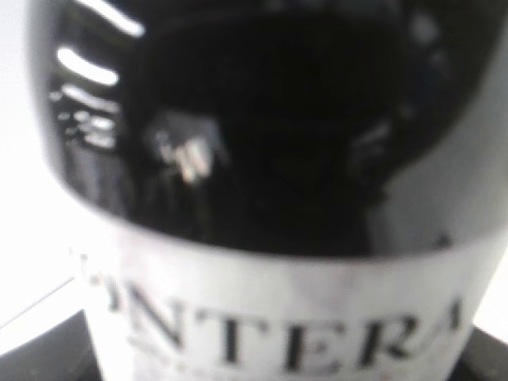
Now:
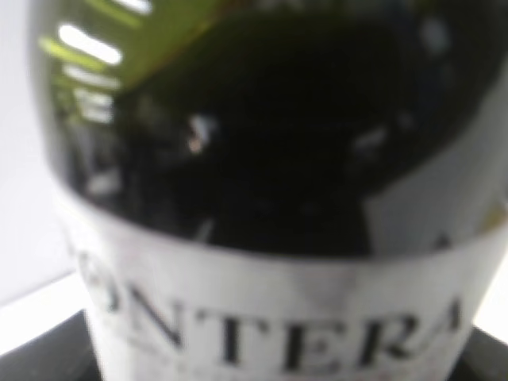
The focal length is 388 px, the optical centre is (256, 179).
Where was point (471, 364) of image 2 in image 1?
on the gripper
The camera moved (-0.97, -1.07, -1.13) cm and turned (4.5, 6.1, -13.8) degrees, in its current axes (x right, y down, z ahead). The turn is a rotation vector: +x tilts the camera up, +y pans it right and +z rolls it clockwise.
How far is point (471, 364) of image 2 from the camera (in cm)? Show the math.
In image 1: it moves with the camera, so can't triangulate
Depth ≈ 6.6 cm
